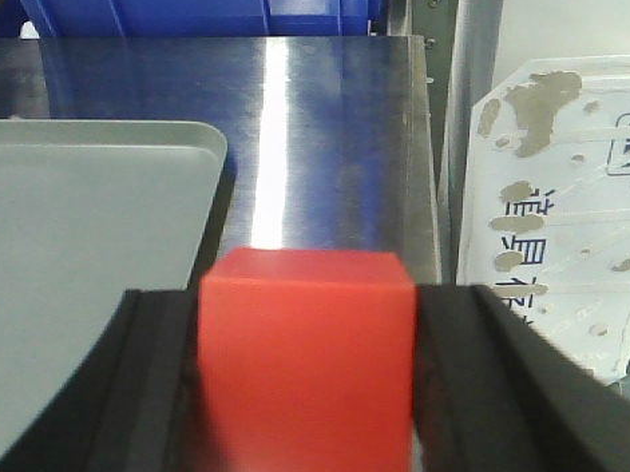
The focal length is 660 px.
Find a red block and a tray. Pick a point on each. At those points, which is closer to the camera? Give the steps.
Red block: pixel (305, 336), depth ≈ 9.7 cm
Tray: pixel (16, 227), depth ≈ 40.3 cm
Compare the depths: 9.7 < 40.3
Closer to the camera: red block
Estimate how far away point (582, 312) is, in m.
1.06
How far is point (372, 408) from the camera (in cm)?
9.9
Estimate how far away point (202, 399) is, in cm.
9.9
